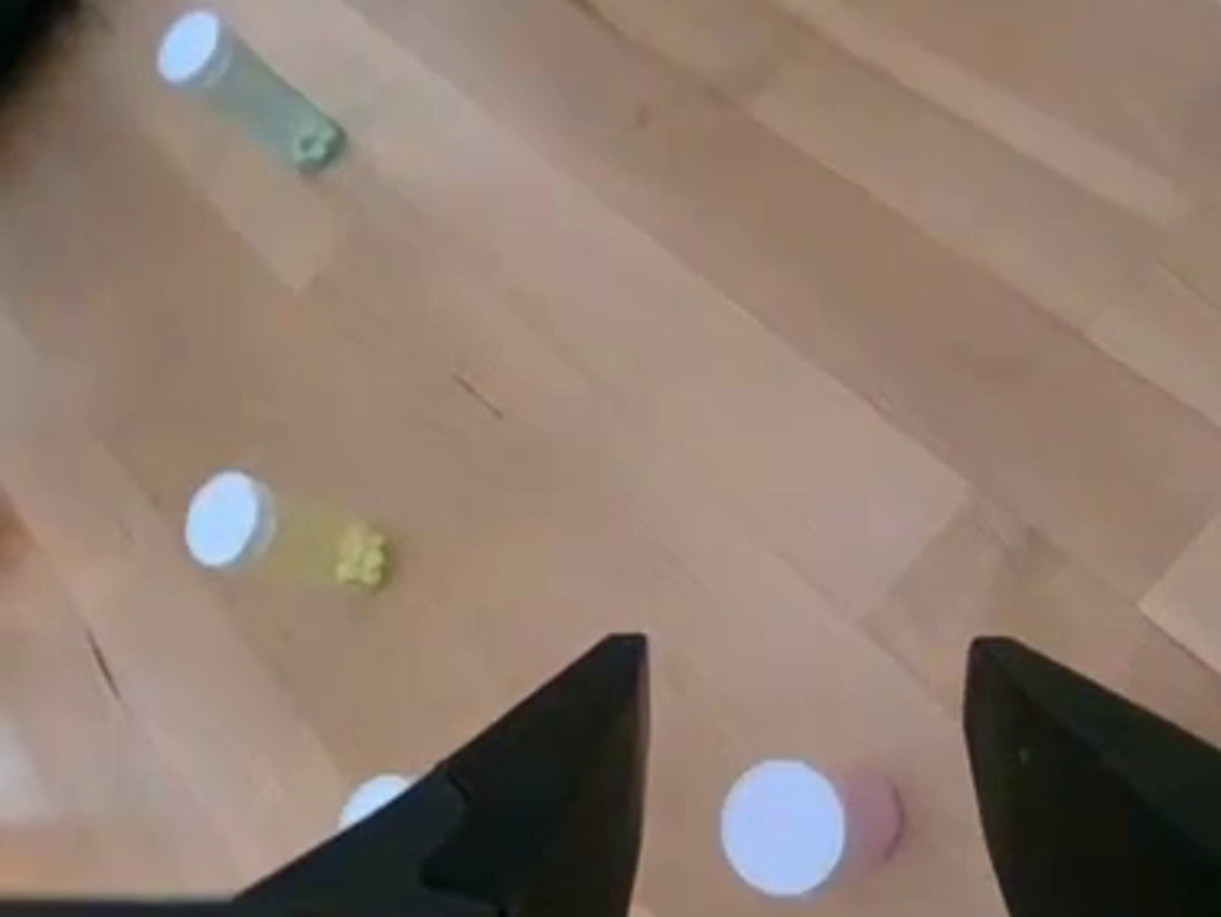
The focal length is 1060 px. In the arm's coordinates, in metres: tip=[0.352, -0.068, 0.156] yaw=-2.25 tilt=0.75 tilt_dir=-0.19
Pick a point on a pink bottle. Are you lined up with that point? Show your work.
Pink bottle: at (788, 827)
Going straight down, the gripper lands at: (1023, 756)
Gap right in the image: about -0.039 m
Gap up in the image: about -0.016 m
Image right, in the arm's axes = (cos(yaw), sin(yaw)) = (cos(-2.25), sin(-2.25)) = (-0.628, -0.778)
Image up, in the arm's axes = (-sin(yaw), cos(yaw)) = (0.778, -0.628)
Move = gap right * image right + gap up * image up = -0.039 * (-0.628, -0.778) + (-0.016) * (0.778, -0.628) = (0.012, 0.040) m
Target = tip + move = (0.352, -0.068) + (0.012, 0.040) = (0.364, -0.028) m
Distance to move = sqrt(0.012^2 + 0.040^2) = 0.042 m
Lined up (within 0.02 m)? 0.042 >= 0.02, so no
